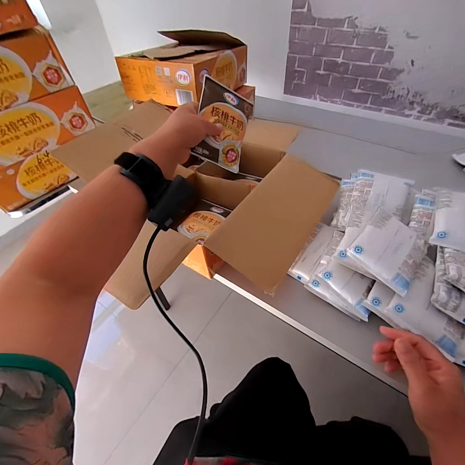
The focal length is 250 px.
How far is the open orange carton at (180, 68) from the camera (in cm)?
77.1
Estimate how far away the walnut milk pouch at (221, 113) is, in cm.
42.5
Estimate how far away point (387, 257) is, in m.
0.381
